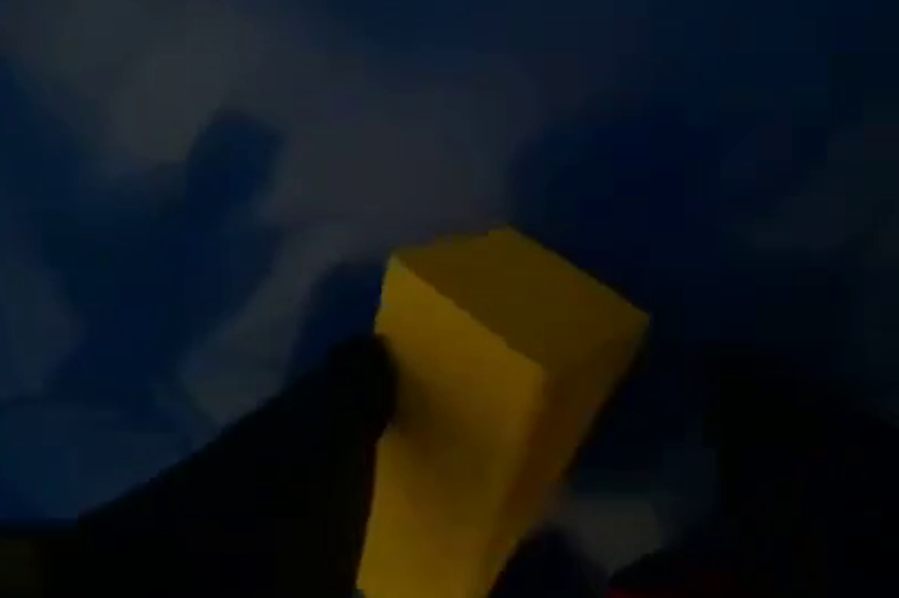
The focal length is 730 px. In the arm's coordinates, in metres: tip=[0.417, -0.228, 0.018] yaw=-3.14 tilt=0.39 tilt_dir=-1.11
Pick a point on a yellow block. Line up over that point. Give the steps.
Yellow block: at (494, 420)
Spot straight below the gripper: (549, 365)
Gap right in the image ≈ -0.006 m
Gap up in the image ≈ -0.004 m
Image right, in the arm's axes = (cos(yaw), sin(yaw)) = (cos(-3.14), sin(-3.14)) = (-1.000, -0.002)
Image up, in the arm's axes = (-sin(yaw), cos(yaw)) = (0.002, -1.000)
Move = gap right × image right + gap up × image up = -0.006 × (-1.000, -0.002) + (-0.004) × (0.002, -1.000) = (0.006, 0.004) m
Goal = tip + move = (0.417, -0.228) + (0.006, 0.004) = (0.423, -0.224) m
Length of the move = √(0.006² + 0.004²) = 0.007 m
Lined up before the move (within 0.02 m)? 0.007 < 0.02, so yes
